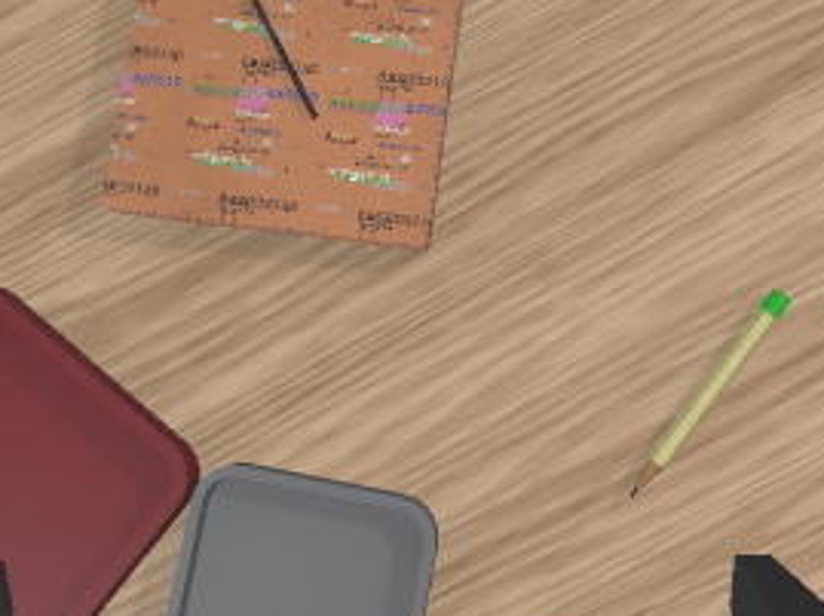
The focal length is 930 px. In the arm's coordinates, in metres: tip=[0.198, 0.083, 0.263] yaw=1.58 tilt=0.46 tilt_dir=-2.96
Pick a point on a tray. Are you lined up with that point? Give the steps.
Tray: pixel (298, 605)
Spot straight below the gripper: (492, 437)
Error right in the image ≈ -0.079 m
Error up in the image ≈ -0.067 m
Image right, in the arm's axes = (cos(yaw), sin(yaw)) = (cos(1.58), sin(1.58)) = (-0.009, 1.000)
Image up, in the arm's axes = (-sin(yaw), cos(yaw)) = (-1.000, -0.009)
Move = error right · image right + error up · image up = -0.079 · (-0.009, 1.000) + (-0.067) · (-1.000, -0.009) = (0.068, -0.078) m
Target = tip + move = (0.198, 0.083) + (0.068, -0.078) = (0.266, 0.005) m
Length of the move = √(0.068² + (-0.078)²) = 0.103 m
Lined up (within 0.02 m)? 0.103 ≥ 0.02, so no
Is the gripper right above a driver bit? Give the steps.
Driver bit: pixel (271, 35)
Spot straight below the gripper: (492, 437)
Error right in the image ≈ -0.092 m
Error up in the image ≈ 0.169 m
Image right, in the arm's axes = (cos(yaw), sin(yaw)) = (cos(1.58), sin(1.58)) = (-0.009, 1.000)
Image up, in the arm's axes = (-sin(yaw), cos(yaw)) = (-1.000, -0.009)
Move = error right · image right + error up · image up = -0.092 · (-0.009, 1.000) + 0.169 · (-1.000, -0.009) = (-0.168, -0.094) m
Target = tip + move = (0.198, 0.083) + (-0.168, -0.094) = (0.030, -0.011) m
Length of the move = √((-0.168)² + (-0.094)²) = 0.193 m
Lined up (within 0.02 m)? 0.193 ≥ 0.02, so no
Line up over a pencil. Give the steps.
Pencil: pixel (712, 387)
Spot straight below the gripper: (492, 437)
Error right in the image ≈ 0.089 m
Error up in the image ≈ 0.020 m
Image right, in the arm's axes = (cos(yaw), sin(yaw)) = (cos(1.58), sin(1.58)) = (-0.009, 1.000)
Image up, in the arm's axes = (-sin(yaw), cos(yaw)) = (-1.000, -0.009)
Move = error right · image right + error up · image up = 0.089 · (-0.009, 1.000) + 0.020 · (-1.000, -0.009) = (-0.021, 0.089) m
Target = tip + move = (0.198, 0.083) + (-0.021, 0.089) = (0.177, 0.172) m
Length of the move = √((-0.021)² + 0.089²) = 0.091 m
Lined up before moving (within 0.02 m)? 0.091 ≥ 0.02, so no
